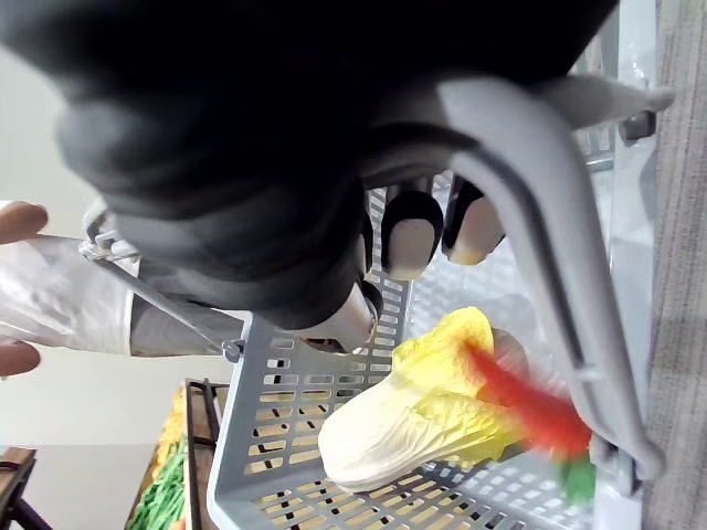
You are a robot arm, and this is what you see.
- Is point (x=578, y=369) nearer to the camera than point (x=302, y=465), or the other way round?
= point (x=578, y=369)
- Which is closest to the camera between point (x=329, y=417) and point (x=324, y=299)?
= point (x=324, y=299)
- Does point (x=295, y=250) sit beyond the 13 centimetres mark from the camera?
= No.
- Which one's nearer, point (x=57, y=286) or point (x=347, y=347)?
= point (x=347, y=347)
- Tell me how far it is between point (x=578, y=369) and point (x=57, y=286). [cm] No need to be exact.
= 117
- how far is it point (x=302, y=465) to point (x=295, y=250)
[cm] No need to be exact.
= 31
